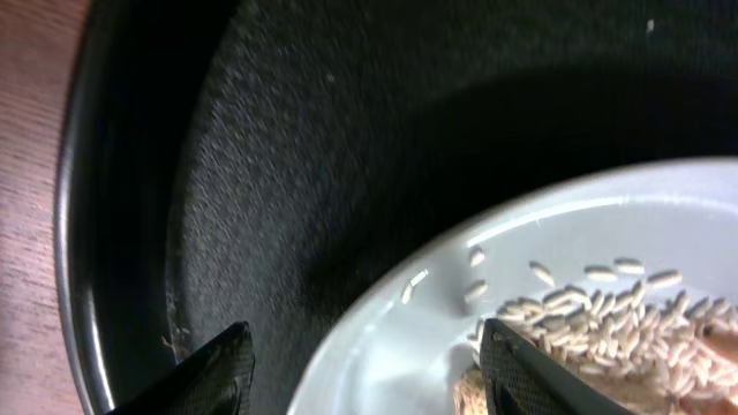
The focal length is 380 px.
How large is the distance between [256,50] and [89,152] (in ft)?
0.162

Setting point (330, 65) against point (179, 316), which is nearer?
point (330, 65)

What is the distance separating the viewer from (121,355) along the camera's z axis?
0.105 m

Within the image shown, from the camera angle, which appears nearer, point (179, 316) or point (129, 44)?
point (129, 44)

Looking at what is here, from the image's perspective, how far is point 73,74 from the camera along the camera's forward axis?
0.094 metres

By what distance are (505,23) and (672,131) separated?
0.159ft

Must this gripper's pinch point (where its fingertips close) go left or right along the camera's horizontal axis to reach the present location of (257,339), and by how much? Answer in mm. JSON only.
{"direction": "left", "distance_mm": 33}

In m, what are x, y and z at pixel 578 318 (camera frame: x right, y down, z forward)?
(0.056, 0.029, 0.099)

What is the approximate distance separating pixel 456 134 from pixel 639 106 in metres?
0.043

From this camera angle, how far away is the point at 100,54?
3.45 inches

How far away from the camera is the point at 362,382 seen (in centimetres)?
10.9

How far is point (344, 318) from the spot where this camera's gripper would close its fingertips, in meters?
0.008

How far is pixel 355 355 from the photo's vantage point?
0.105 metres

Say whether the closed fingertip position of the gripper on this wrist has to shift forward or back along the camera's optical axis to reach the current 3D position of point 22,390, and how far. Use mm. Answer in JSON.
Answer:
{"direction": "forward", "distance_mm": 36}

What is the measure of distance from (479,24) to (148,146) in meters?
0.085

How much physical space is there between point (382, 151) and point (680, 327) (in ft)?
0.304

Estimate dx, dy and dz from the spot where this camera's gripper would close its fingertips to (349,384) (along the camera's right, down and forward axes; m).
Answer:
(-0.005, 0.018, 0.014)

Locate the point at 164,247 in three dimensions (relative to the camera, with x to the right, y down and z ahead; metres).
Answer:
(-0.056, 0.011, 0.102)

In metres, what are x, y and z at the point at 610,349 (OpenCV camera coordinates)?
(0.065, 0.038, 0.101)

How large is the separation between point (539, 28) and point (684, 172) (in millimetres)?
47

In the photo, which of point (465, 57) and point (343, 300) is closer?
point (465, 57)

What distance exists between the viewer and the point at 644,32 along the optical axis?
83 mm

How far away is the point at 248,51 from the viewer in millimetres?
88

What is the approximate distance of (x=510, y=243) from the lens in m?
0.094

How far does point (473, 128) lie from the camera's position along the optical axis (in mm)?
91
